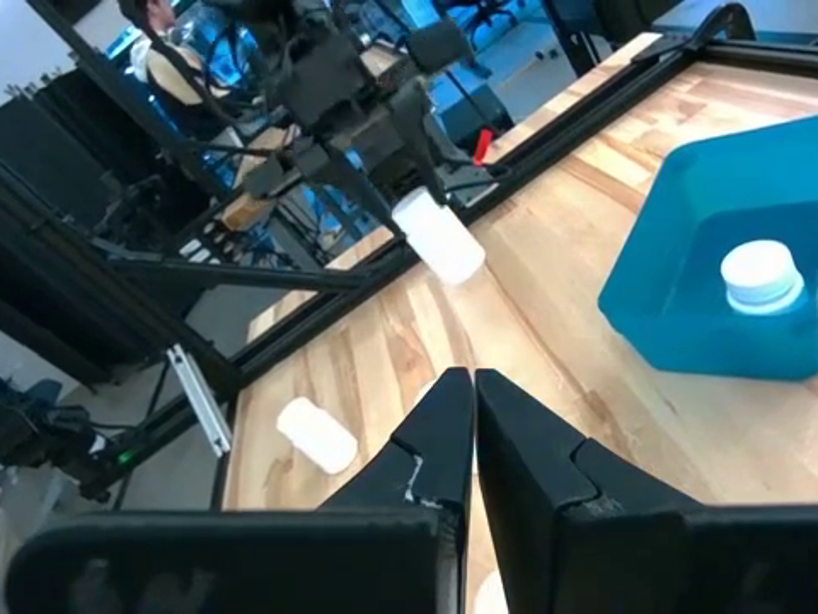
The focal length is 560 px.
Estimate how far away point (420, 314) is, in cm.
63.0
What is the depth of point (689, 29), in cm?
68.2
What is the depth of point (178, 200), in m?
2.017
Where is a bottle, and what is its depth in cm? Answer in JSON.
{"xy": [764, 280], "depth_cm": 30.2}
